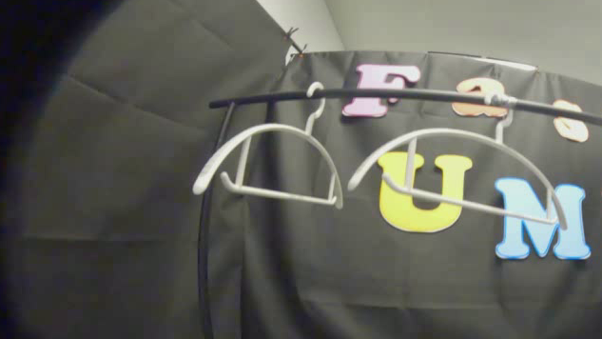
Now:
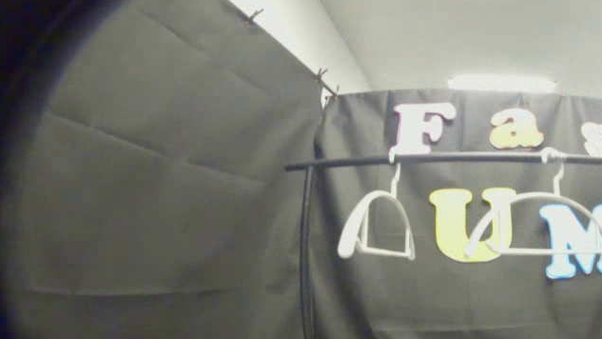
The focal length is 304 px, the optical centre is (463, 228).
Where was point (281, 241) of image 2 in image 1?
[218, 196]
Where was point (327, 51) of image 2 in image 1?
[308, 18]
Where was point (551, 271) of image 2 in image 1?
[501, 250]
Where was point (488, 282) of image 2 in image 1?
[431, 256]
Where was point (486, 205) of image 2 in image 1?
[438, 172]
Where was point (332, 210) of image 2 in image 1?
[274, 167]
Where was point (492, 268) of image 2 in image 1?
[436, 240]
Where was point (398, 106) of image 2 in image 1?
[362, 65]
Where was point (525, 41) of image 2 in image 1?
[511, 21]
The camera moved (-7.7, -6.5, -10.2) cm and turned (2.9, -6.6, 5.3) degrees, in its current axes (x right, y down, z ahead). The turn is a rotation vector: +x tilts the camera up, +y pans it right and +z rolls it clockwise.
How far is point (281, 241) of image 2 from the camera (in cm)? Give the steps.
Same point in image 1: (218, 196)
Lens distortion: too large to triangulate
Estimated depth: about 100.3 cm
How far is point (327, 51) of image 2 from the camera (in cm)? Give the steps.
Same point in image 1: (308, 18)
Lens distortion: too large to triangulate
Estimated depth: about 163.6 cm
